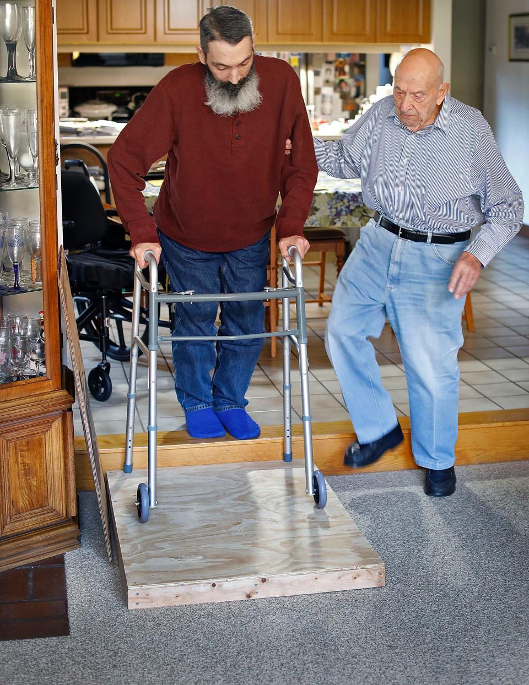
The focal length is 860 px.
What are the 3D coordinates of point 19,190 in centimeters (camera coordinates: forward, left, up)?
(258, 74, 46)

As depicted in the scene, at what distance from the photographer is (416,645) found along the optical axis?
2.23m

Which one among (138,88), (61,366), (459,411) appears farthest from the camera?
(138,88)

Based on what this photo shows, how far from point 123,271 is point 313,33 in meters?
3.73

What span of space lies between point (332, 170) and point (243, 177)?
1.55ft

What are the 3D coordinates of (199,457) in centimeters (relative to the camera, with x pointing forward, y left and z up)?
(310, 23, -42)

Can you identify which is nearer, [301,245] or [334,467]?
[301,245]

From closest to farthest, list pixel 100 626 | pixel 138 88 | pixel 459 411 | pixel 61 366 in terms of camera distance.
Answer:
pixel 100 626, pixel 61 366, pixel 459 411, pixel 138 88

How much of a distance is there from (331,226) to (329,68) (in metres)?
3.53

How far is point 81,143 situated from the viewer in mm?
4488

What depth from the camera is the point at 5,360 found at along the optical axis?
8.66 ft

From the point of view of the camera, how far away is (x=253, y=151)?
8.93 feet

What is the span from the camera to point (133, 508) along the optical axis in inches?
107

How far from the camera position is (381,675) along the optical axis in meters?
2.11

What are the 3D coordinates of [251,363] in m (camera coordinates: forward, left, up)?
(3.09, 0.05, -0.07)

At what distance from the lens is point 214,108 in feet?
8.63

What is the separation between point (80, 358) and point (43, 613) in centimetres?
74

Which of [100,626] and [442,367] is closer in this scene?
[100,626]

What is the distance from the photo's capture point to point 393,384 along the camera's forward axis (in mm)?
4000

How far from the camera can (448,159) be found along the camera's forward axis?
2762 mm

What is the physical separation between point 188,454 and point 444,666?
1253 millimetres

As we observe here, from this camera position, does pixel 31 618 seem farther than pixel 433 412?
No

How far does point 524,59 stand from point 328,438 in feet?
19.3
